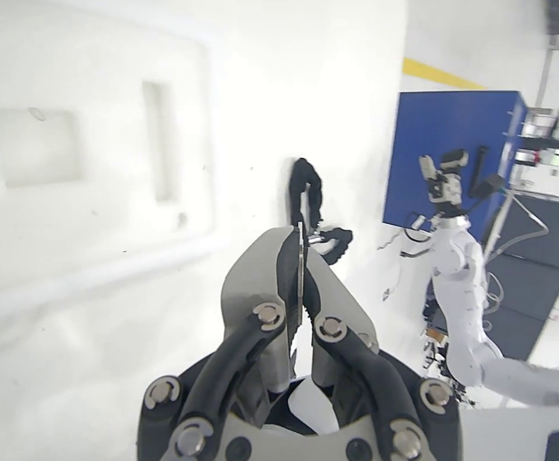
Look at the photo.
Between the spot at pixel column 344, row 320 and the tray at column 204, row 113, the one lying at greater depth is the tray at column 204, row 113.
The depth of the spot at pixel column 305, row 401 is 22.5 inches.
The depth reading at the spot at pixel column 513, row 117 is 26.0 inches.
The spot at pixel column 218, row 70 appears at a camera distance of 11.9 inches.
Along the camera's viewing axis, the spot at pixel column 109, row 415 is 11.5 inches out.
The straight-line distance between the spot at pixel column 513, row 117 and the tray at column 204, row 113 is 30.4 inches.
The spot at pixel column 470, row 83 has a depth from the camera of 110.7 inches.
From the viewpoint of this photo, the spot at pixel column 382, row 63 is 21.3 inches away.
